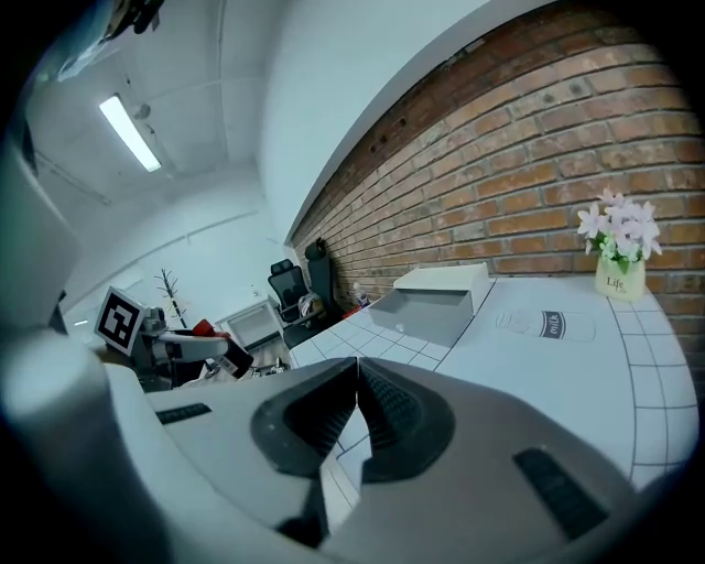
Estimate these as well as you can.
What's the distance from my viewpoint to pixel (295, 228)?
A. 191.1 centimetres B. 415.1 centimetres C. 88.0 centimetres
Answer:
A.
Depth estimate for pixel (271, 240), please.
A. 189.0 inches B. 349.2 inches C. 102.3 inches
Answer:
C.
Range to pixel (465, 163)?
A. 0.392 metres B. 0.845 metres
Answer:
A.
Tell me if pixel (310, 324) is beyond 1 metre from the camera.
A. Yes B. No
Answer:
A.
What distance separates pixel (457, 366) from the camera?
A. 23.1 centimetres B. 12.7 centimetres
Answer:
A.
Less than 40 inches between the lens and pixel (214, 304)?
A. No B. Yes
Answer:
A.
